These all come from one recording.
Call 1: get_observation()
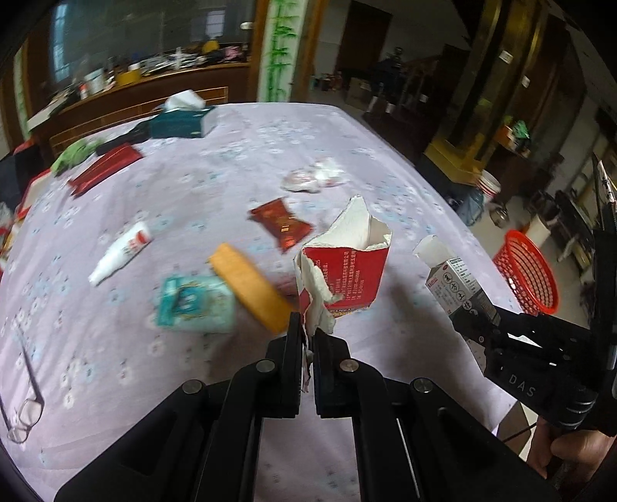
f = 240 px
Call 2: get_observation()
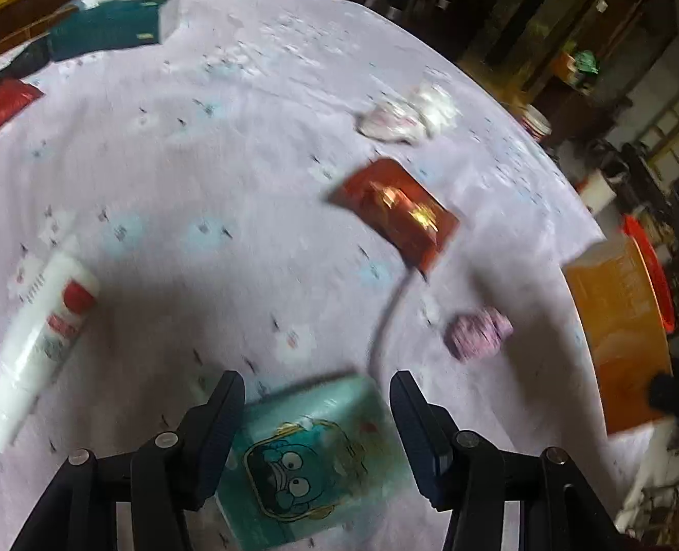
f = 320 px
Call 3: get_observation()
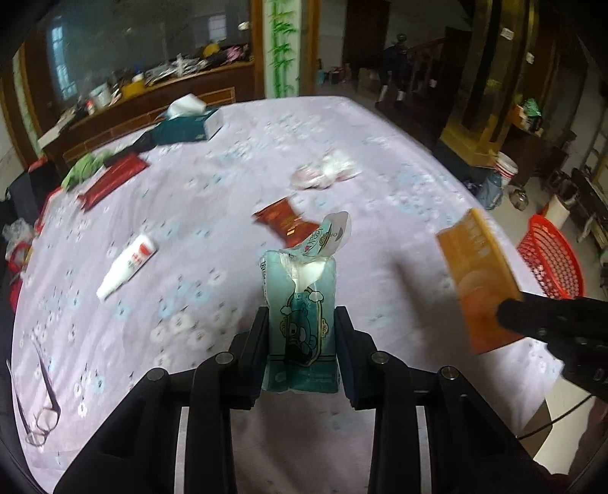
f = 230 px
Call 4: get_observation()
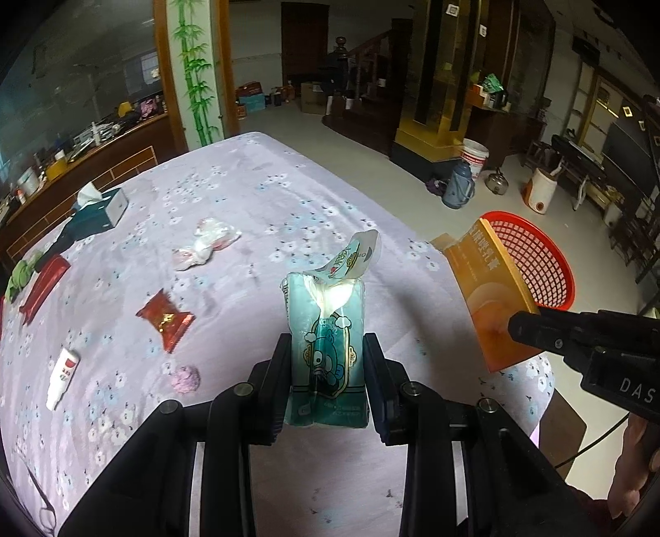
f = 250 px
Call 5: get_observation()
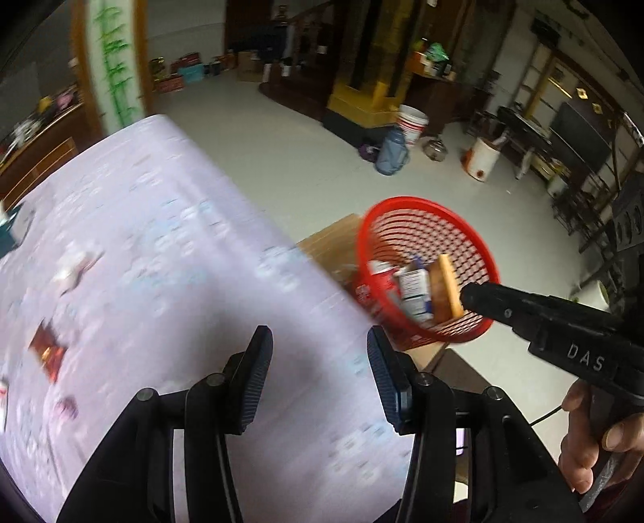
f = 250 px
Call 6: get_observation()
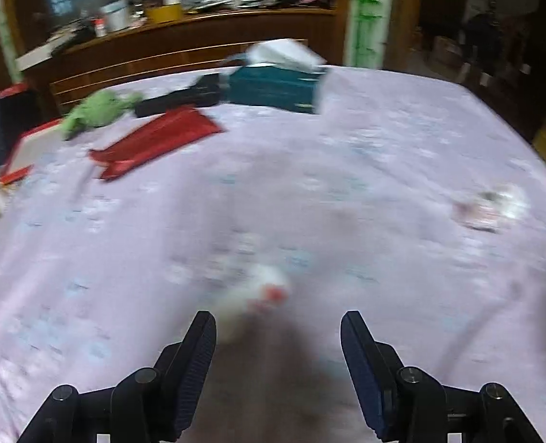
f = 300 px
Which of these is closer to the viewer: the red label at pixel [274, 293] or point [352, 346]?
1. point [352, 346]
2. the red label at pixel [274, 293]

1.

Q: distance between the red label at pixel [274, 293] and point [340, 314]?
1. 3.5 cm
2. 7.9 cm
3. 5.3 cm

3.

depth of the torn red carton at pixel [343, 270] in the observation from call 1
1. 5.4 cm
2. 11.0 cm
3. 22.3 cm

2.

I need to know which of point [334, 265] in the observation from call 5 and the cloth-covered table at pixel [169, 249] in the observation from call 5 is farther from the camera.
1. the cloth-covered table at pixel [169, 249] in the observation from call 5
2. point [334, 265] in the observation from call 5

2.

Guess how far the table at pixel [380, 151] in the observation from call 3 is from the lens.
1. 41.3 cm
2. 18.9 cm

1.

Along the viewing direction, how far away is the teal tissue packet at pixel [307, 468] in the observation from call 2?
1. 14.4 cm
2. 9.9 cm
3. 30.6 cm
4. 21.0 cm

2.

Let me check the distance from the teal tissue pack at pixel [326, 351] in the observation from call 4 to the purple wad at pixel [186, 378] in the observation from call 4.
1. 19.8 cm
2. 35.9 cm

1.

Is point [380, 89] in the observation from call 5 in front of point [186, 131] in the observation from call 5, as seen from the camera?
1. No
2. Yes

2.

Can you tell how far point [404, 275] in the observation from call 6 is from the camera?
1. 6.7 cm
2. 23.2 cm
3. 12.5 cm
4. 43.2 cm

2.

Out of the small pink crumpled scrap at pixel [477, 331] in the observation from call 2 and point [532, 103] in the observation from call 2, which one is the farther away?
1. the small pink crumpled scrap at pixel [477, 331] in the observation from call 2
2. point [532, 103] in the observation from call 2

2.

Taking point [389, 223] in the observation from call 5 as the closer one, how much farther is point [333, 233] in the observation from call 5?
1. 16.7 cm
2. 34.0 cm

1.

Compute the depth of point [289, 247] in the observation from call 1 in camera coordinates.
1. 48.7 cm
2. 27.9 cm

2.

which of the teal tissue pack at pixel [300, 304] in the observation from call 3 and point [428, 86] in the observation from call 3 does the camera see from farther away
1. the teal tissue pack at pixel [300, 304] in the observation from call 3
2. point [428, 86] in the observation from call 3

2.

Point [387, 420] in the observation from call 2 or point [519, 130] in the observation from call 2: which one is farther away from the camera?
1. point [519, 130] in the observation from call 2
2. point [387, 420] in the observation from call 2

1.

